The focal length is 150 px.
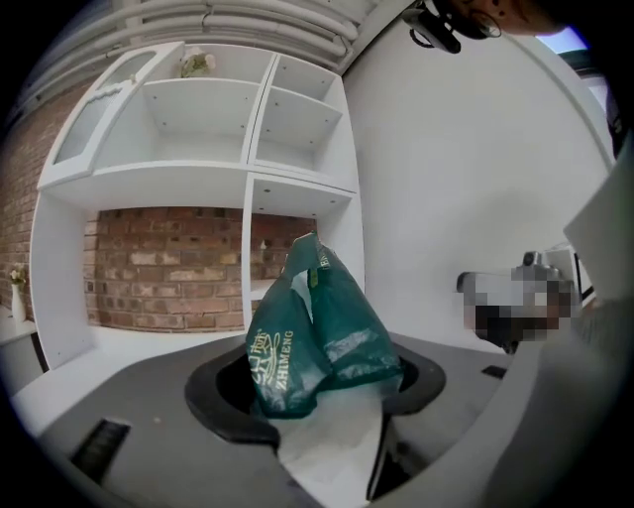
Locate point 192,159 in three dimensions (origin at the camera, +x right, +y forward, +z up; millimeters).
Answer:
(-464, 404, 350)

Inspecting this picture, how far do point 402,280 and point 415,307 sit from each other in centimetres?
13.2

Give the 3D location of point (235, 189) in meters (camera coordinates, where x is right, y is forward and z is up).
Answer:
(-0.215, 0.345, 0.168)

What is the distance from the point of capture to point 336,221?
0.470 m

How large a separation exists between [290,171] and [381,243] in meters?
0.584

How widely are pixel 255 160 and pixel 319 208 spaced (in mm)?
252

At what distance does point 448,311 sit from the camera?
0.440 metres

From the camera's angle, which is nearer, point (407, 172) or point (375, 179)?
point (407, 172)

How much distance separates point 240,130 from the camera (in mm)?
449

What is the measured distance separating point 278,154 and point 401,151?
22.89 inches

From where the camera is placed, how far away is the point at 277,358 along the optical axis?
6.1cm

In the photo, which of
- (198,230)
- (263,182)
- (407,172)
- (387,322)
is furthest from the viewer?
(387,322)

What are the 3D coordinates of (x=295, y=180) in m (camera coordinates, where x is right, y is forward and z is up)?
(-0.050, 0.321, 0.168)

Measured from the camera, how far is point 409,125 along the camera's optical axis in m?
0.527

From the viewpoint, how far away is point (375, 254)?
0.761 m

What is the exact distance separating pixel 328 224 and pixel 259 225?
283 mm

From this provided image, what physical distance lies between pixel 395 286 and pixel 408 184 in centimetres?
47.9

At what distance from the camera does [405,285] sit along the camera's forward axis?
0.610m

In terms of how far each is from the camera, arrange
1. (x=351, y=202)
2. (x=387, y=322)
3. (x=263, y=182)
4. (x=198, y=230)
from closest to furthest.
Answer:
(x=263, y=182), (x=351, y=202), (x=198, y=230), (x=387, y=322)

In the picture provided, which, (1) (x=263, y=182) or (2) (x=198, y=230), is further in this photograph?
(2) (x=198, y=230)

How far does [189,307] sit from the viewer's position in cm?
44.0

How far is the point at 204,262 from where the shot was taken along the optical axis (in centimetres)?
48.0

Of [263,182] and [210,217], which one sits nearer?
[263,182]
